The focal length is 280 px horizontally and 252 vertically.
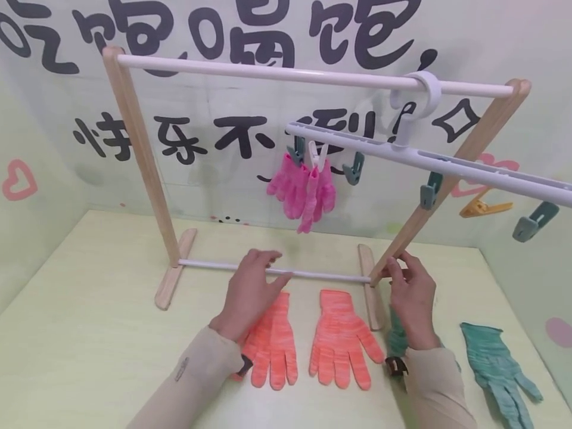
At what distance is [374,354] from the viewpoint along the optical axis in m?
0.520

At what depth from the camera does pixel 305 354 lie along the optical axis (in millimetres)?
510

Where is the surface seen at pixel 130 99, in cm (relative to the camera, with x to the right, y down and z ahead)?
(-18.6, -15.1, 32.7)

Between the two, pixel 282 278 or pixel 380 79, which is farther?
pixel 282 278

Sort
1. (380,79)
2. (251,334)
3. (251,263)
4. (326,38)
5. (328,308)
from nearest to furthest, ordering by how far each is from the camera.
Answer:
(380,79) → (326,38) → (251,263) → (251,334) → (328,308)

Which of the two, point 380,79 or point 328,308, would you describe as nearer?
point 380,79

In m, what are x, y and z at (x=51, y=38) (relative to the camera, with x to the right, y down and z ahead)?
(-0.342, -0.284, 0.391)

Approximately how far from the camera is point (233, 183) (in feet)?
2.006

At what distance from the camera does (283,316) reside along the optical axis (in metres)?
0.555

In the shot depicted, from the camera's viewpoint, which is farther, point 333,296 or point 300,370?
point 333,296

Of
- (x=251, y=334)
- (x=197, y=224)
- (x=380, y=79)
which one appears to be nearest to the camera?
(x=380, y=79)

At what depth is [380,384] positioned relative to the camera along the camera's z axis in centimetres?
48.9

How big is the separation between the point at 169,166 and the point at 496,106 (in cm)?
53.2

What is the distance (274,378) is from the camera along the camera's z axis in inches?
18.51

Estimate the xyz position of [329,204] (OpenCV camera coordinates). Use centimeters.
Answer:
(8.4, -2.1, 55.8)

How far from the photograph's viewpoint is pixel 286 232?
2.420 ft

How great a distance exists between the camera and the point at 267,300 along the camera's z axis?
1.428ft

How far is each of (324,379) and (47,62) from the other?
2.342ft

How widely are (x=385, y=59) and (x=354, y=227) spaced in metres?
0.425

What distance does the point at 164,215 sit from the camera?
48.9cm

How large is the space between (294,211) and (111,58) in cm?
39.3

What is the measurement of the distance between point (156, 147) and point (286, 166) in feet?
0.847

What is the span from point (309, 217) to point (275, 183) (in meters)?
0.118
